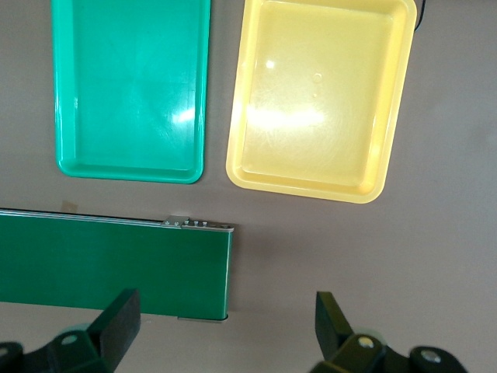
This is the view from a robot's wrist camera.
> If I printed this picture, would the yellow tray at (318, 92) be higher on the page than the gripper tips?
Yep
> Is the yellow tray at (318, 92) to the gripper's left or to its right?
Right
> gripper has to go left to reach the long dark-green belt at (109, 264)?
Yep
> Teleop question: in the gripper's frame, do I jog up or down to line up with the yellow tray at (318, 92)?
Up
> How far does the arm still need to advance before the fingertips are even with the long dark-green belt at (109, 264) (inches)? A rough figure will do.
12 in
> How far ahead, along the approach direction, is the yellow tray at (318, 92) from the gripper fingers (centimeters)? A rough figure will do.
36 cm
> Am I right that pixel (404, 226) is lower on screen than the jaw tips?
Nope
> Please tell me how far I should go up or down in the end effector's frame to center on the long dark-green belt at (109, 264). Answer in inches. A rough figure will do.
4 in down
